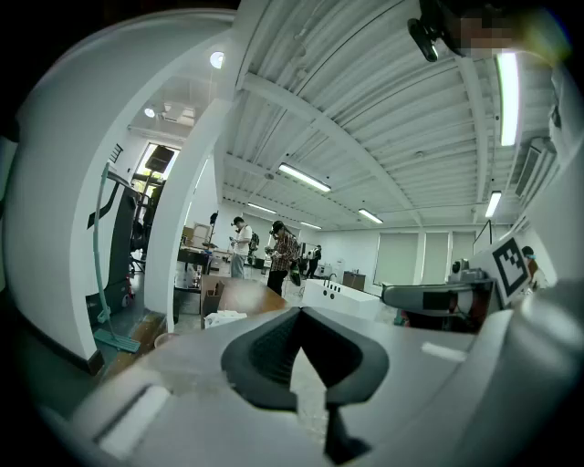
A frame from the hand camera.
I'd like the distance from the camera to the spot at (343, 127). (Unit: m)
around 1.54 meters

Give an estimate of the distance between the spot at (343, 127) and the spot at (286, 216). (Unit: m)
around 3.89 meters

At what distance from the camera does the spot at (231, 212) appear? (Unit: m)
around 5.37 meters

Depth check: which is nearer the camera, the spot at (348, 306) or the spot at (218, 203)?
the spot at (348, 306)

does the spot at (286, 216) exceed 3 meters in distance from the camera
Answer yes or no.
yes

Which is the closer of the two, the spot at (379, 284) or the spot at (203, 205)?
the spot at (379, 284)

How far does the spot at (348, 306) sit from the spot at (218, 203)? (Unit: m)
around 5.67 meters

